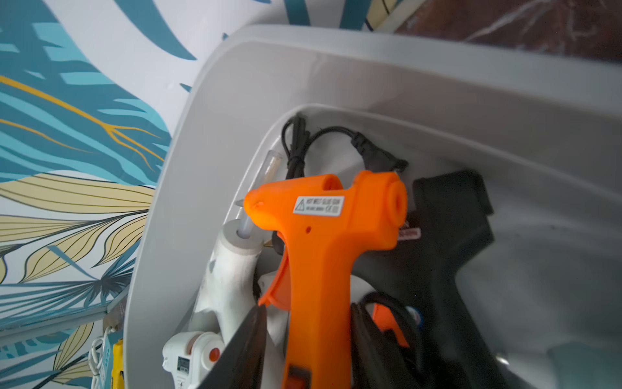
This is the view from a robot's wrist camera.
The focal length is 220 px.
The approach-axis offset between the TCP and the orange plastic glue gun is 0.6 cm.
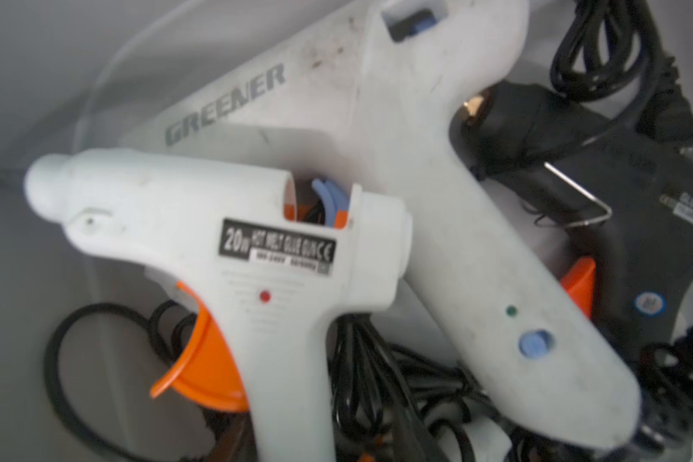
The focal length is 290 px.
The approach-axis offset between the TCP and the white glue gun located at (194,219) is 0.5 cm.
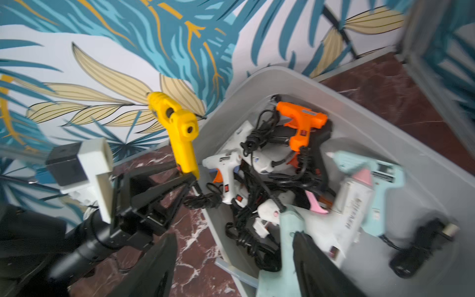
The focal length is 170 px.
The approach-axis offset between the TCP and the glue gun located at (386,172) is 16.2 cm.
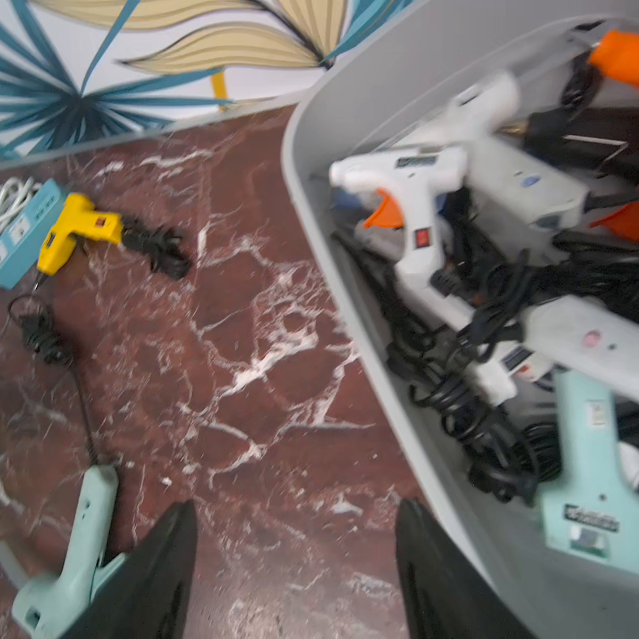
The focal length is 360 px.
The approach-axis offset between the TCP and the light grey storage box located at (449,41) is 32.1 cm.
